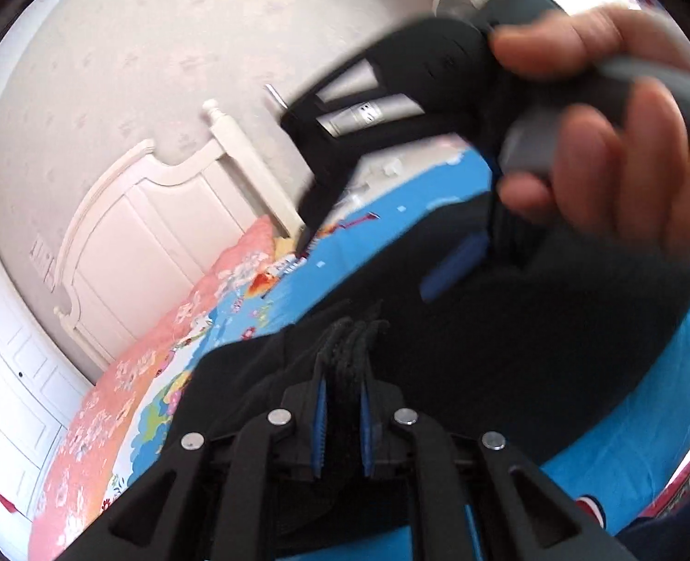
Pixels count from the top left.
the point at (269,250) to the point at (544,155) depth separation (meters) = 0.710
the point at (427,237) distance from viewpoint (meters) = 0.273
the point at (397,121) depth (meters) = 0.101
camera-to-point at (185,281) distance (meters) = 1.021
